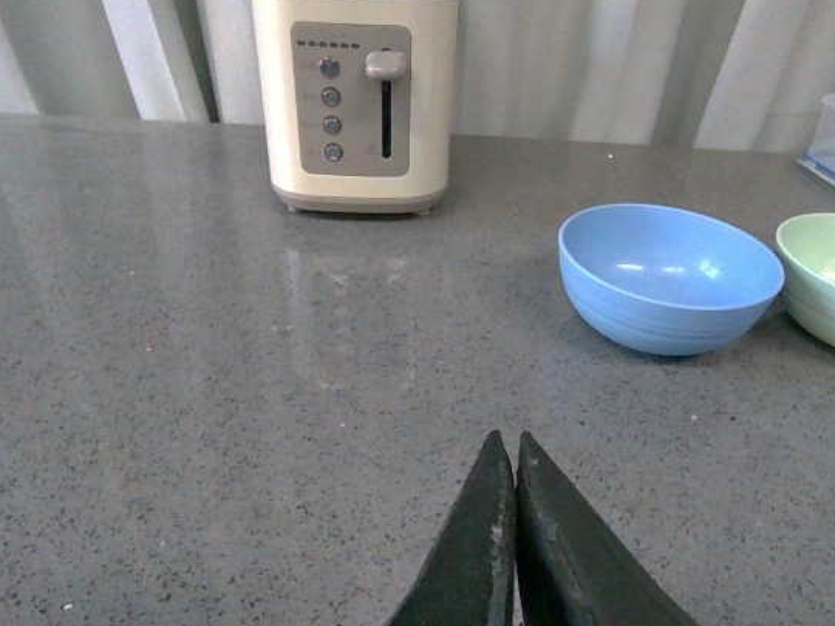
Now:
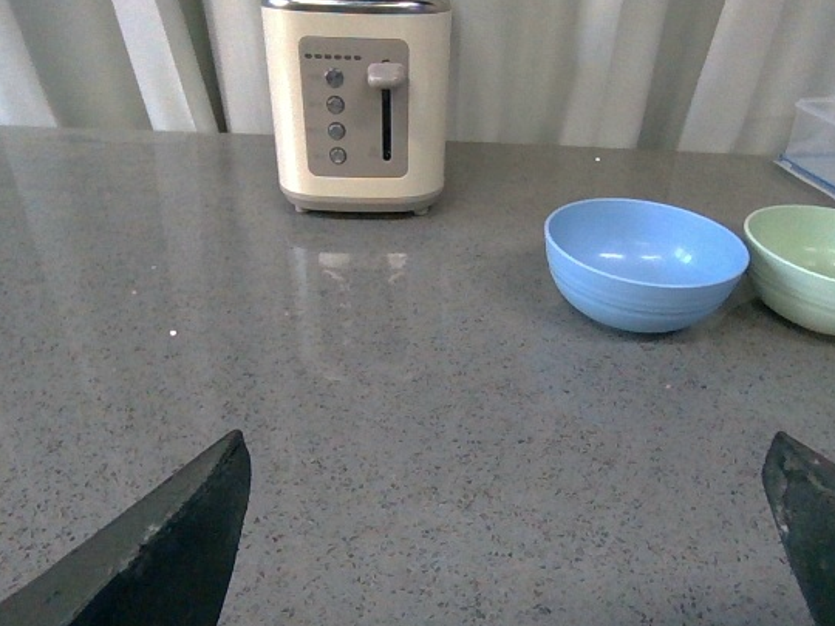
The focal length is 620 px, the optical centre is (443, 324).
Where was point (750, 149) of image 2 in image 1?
[771, 146]
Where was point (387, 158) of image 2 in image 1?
[386, 155]
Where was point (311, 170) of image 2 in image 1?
[305, 168]
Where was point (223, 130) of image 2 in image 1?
[214, 120]
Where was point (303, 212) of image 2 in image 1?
[296, 212]
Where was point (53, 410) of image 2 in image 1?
[8, 441]
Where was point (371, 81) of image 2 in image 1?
[370, 71]
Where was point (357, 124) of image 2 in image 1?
[355, 118]
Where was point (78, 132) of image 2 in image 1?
[59, 120]
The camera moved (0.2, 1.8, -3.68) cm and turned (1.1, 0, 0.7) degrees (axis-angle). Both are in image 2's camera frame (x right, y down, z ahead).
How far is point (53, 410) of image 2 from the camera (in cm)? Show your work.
Match in image 1: (8, 441)
Lens distortion: small
Corrected for the turn = (8, 441) rotated by (-1.1, 0, -0.7) degrees = (8, 459)
Parallax in y = 459 - 410 = 49 px
Pixels from centre = 459 - 324 = 135 px
Depth = (focal length · move down - pixels from centre · move ahead) / parallax = (620 · 1.8 - 135 · (-3.68)) / 49 = (1116 - (-496.8)) / 49 = 1612.8 / 49 = 32.9 cm
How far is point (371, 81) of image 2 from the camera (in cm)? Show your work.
Match in image 1: (370, 71)
Lens distortion: small
Corrected for the turn = (370, 71) rotated by (-1.1, 0, -0.7) degrees = (368, 86)
Parallax in y = 86 - 81 = 5 px, too small to triangulate
Estimated depth ≈ 46.1 cm
